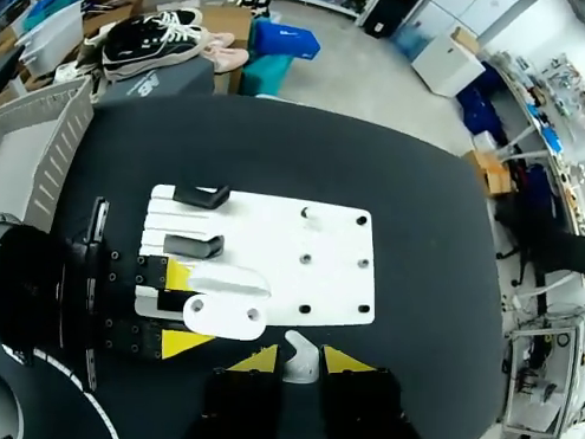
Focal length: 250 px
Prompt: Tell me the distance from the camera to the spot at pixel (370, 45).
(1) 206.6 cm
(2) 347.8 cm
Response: 1

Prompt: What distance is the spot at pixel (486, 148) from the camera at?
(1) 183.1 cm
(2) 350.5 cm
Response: 1

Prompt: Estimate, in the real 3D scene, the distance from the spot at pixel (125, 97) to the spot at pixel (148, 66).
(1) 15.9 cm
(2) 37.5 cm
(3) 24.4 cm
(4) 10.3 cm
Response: 4

